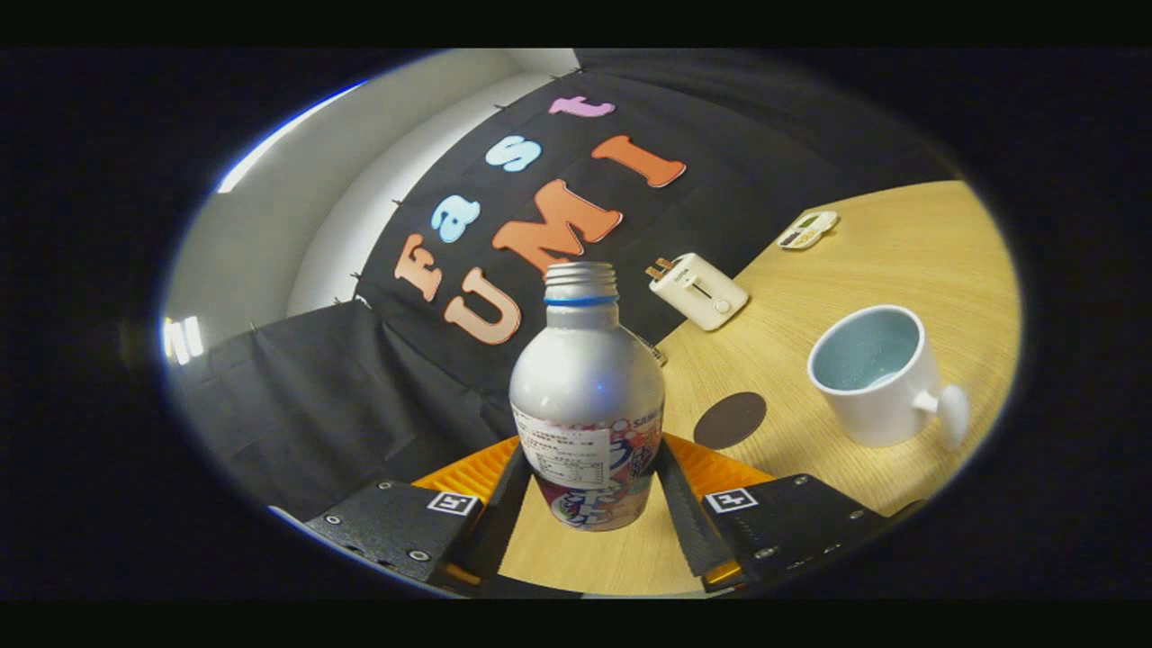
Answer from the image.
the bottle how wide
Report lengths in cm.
5.8 cm.

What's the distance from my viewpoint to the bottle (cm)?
9.4 cm.

